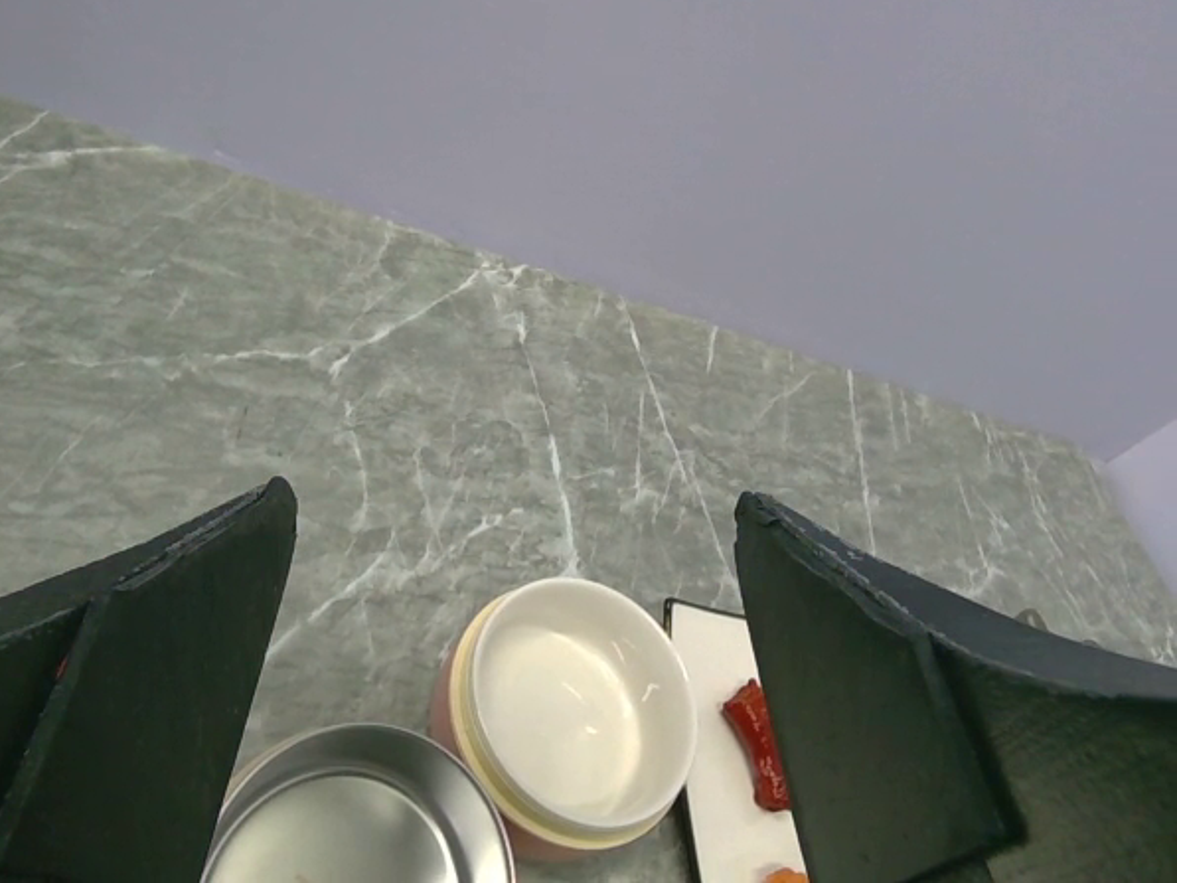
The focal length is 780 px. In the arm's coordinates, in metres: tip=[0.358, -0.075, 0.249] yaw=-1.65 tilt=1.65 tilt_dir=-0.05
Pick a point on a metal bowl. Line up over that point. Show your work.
Metal bowl: at (350, 802)
Where the gripper would land: (285, 826)
Offset right in the image ≈ 0.022 m
Offset up in the image ≈ 0.012 m
Image right, in the arm's axes = (cos(yaw), sin(yaw)) = (cos(-1.65), sin(-1.65)) = (-0.079, -0.997)
Image up, in the arm's axes = (-sin(yaw), cos(yaw)) = (0.997, -0.079)
Move = offset right × image right + offset up × image up = 0.022 × (-0.079, -0.997) + 0.012 × (0.997, -0.079) = (0.010, -0.023) m
Target = tip + move = (0.358, -0.075) + (0.010, -0.023) = (0.368, -0.098) m
Length of the move = √(0.010² + (-0.023)²) = 0.025 m
Already lined up (within 0.02 m)? 0.025 ≥ 0.02, so no
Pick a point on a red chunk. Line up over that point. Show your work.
Red chunk: at (745, 710)
Where the gripper would land: (285, 826)
Offset right in the image ≈ 0.212 m
Offset up in the image ≈ 0.079 m
Image right, in the arm's axes = (cos(yaw), sin(yaw)) = (cos(-1.65), sin(-1.65)) = (-0.079, -0.997)
Image up, in the arm's axes = (-sin(yaw), cos(yaw)) = (0.997, -0.079)
Move = offset right × image right + offset up × image up = 0.212 × (-0.079, -0.997) + 0.079 × (0.997, -0.079) = (0.062, -0.218) m
Target = tip + move = (0.358, -0.075) + (0.062, -0.218) = (0.420, -0.293) m
Length of the move = √(0.062² + (-0.218)²) = 0.227 m
Already lined up (within 0.02 m)? 0.227 ≥ 0.02, so no
